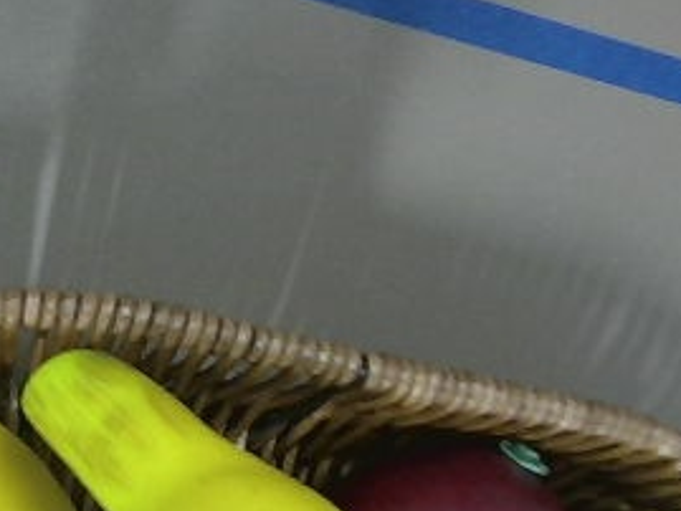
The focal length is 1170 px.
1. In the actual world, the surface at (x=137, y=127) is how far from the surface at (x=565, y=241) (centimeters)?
10.9
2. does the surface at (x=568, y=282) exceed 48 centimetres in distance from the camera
no
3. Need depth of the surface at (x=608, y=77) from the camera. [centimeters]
28.1
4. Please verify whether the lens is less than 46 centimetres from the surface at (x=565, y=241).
yes
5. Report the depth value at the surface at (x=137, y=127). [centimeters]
24.9
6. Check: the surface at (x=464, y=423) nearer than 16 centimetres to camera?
no
